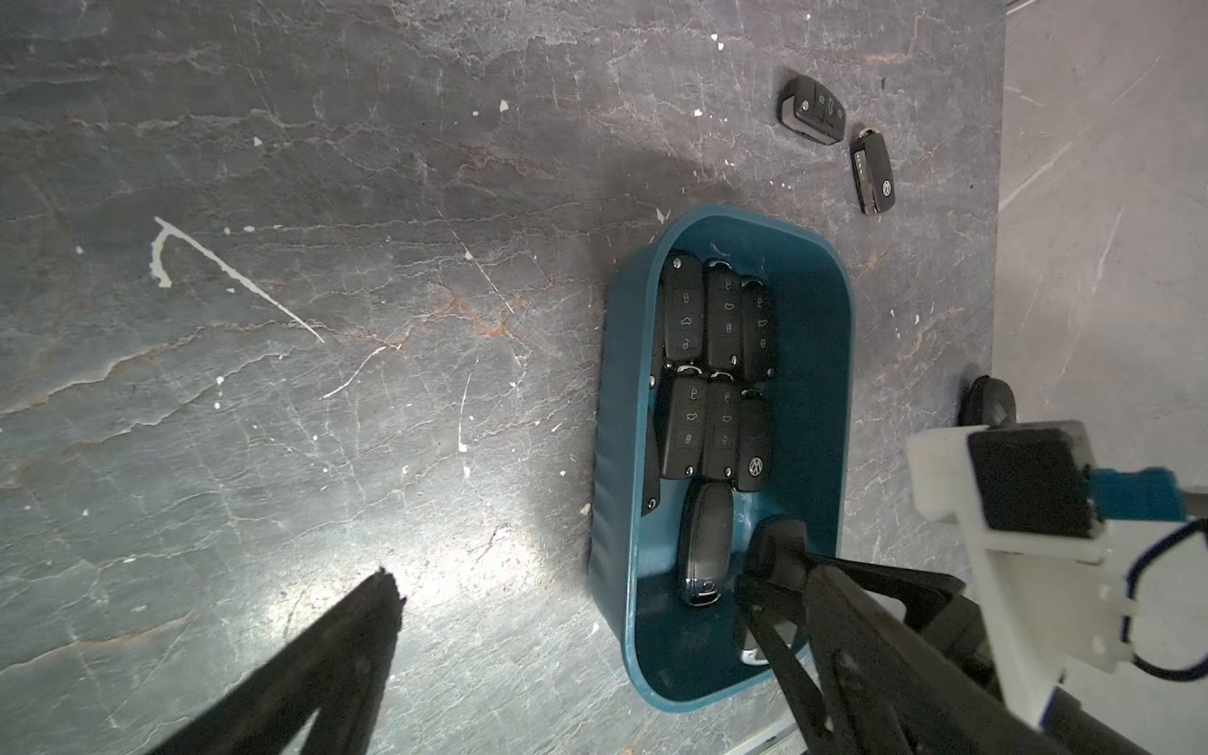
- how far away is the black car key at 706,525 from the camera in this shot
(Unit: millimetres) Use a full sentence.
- In camera coordinates, the black car key at 706,525 has a depth of 284mm.
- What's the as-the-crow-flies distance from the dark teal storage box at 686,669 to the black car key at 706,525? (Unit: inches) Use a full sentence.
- A string stretched from the dark teal storage box at 686,669 to the black car key at 706,525 would measure 3.1in.
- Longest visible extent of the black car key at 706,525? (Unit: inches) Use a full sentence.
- The length of the black car key at 706,525 is about 3.1in.
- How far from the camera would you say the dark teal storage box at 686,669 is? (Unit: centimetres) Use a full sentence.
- Looking through the camera, the dark teal storage box at 686,669 is about 24.1cm away.
